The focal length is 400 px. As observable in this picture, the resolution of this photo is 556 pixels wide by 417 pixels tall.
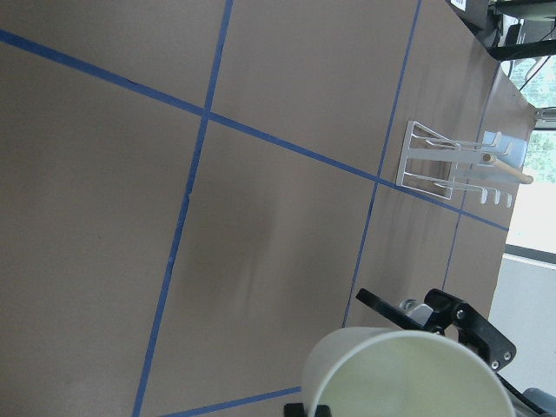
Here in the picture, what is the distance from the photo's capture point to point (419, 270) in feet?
3.086

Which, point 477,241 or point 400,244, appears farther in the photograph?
point 477,241

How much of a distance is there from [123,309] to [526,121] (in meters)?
1.320

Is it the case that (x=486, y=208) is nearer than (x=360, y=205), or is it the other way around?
(x=360, y=205)

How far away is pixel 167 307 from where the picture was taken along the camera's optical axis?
50.2 centimetres

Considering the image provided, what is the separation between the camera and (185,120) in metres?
0.479

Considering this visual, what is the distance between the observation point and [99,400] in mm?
461

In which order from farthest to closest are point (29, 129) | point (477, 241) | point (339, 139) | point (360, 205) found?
point (477, 241), point (360, 205), point (339, 139), point (29, 129)

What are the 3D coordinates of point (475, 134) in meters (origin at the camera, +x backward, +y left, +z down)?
(-1.028, -0.502, -0.195)

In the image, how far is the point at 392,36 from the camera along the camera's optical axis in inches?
28.64

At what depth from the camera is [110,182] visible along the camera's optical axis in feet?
1.415

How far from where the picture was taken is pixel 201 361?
0.552 m

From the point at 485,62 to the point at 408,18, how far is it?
0.368 m

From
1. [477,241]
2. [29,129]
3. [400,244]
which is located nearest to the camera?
[29,129]

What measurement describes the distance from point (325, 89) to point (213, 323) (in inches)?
15.34

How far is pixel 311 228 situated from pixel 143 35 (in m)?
0.374

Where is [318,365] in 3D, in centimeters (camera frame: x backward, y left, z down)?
(-24.8, -2.5, 9.5)

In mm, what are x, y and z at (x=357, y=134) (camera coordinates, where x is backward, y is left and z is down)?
(-705, -138, -134)

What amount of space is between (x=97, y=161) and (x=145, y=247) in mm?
112

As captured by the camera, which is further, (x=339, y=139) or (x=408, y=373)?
(x=339, y=139)

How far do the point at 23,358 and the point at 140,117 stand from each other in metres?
0.273

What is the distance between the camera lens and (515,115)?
1197mm

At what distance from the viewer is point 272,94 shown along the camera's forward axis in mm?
561
